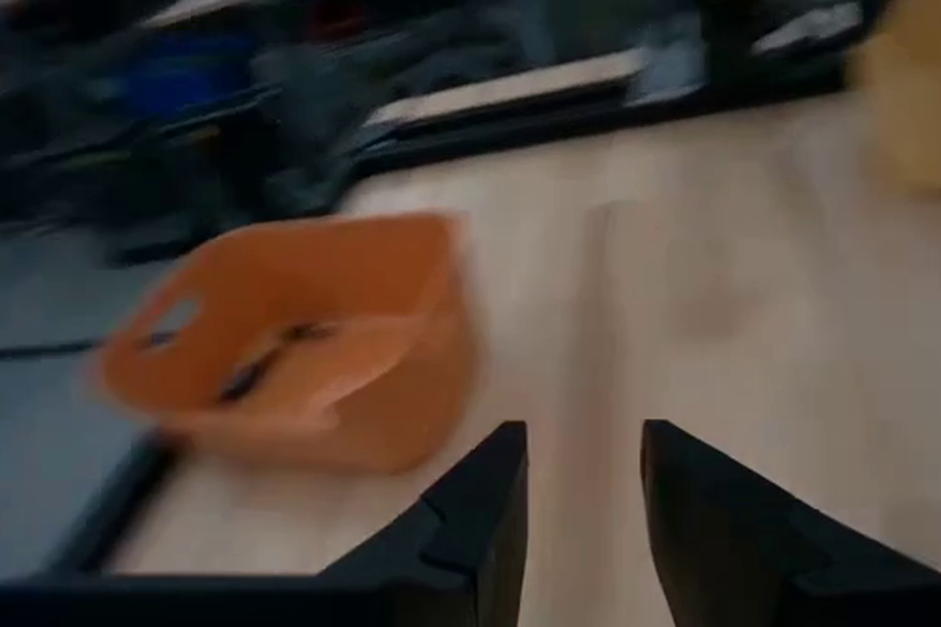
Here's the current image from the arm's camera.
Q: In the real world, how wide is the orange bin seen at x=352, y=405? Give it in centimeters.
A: about 21.1 centimetres
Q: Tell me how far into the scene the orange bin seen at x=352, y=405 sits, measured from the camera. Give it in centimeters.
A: about 27.1 centimetres
